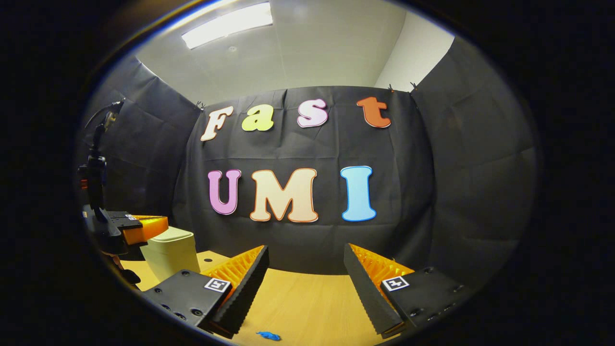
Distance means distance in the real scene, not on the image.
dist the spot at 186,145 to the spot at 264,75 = 180.9 centimeters.
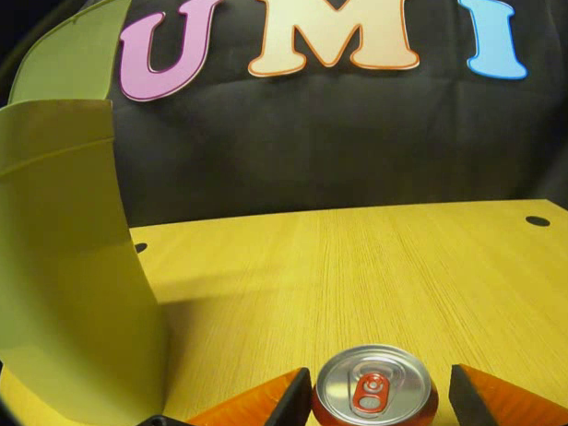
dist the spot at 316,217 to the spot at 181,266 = 29.4 centimeters.
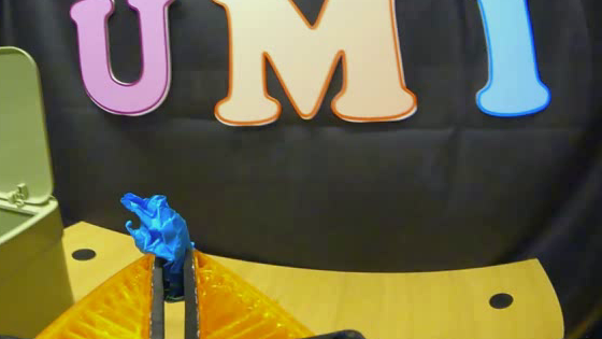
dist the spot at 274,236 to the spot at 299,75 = 36.8 centimeters.
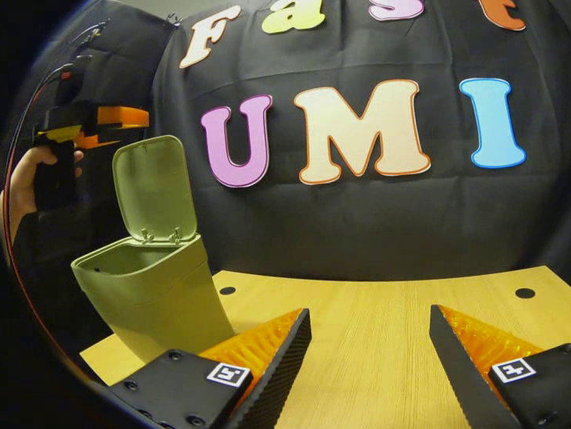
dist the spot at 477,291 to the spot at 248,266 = 75.1 centimeters.
